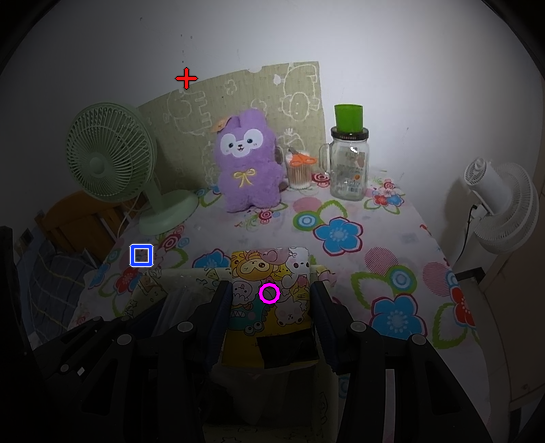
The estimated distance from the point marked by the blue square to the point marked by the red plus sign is 414 millimetres.
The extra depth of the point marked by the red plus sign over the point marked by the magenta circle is 244 millimetres.
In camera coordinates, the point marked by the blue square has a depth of 382 millimetres.
